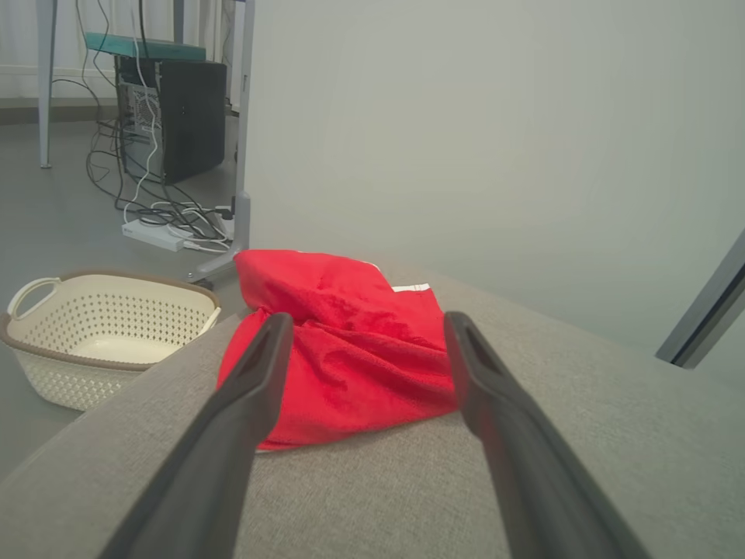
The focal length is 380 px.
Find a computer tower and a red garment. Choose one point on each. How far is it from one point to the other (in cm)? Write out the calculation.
Computer tower: at (177, 98), depth: about 122.2 cm
Red garment: at (367, 375), depth: about 25.8 cm
Offset in the image plane: about 94.0 cm
Depth offset = 122.2 - 25.8 = 96.4 cm
Distance = sqrt(offset in the image plane^2 + depth offset^2) = sqrt(94.0^2 + 96.4^2) = 134.6 cm
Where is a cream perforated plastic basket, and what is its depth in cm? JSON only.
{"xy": [115, 319], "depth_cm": 72.9}
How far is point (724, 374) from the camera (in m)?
0.631
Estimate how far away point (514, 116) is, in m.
0.603
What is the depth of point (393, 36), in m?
0.623
